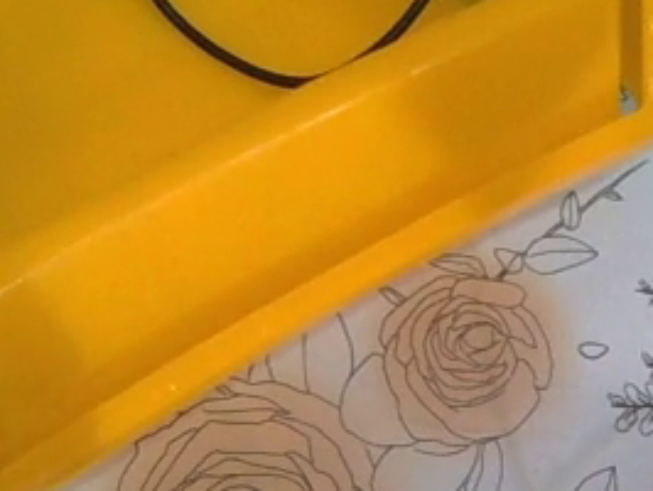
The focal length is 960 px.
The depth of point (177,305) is 10.4 centimetres.
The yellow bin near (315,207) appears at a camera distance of 10.7 centimetres.
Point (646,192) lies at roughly 15.6 centimetres from the camera.
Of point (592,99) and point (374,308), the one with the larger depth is point (374,308).
